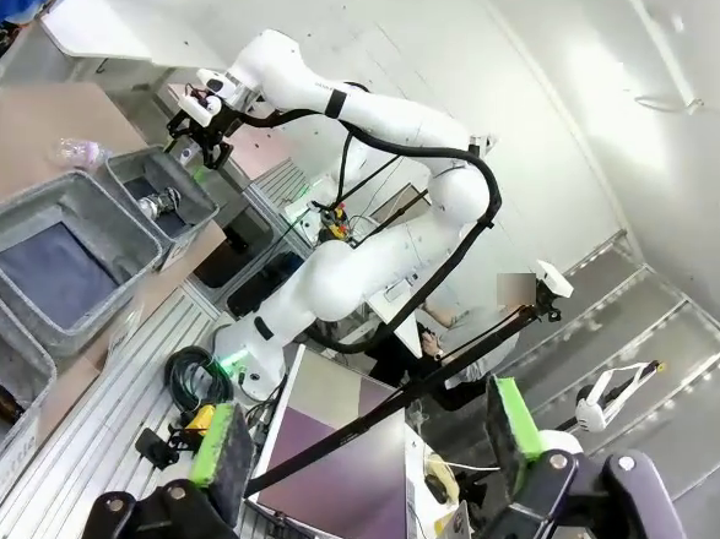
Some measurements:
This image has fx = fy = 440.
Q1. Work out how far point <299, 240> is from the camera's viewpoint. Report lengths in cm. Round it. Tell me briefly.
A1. From where the picture was taken, point <299, 240> is about 206 centimeters away.

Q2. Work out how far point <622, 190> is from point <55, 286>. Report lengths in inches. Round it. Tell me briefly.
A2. Between point <622, 190> and point <55, 286>, the distance is 153 inches.

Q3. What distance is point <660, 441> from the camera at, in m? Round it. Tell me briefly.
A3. From the viewpoint of this photo, point <660, 441> is 2.10 meters away.

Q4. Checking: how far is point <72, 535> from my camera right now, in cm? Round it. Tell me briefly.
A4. Looking through the camera, point <72, 535> is about 46 centimeters away.

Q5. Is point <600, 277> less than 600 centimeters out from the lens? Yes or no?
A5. yes

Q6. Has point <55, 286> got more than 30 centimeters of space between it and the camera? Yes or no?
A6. yes

